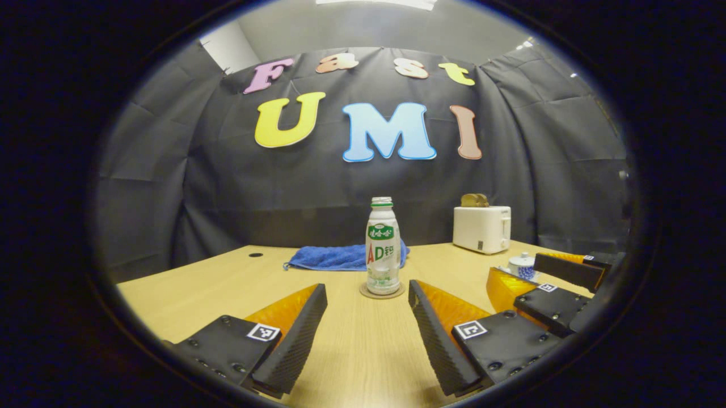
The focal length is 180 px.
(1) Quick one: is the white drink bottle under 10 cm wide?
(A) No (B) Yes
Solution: B
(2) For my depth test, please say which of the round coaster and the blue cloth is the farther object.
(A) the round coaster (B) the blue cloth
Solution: B
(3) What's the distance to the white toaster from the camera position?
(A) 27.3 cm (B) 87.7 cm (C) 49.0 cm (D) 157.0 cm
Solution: C
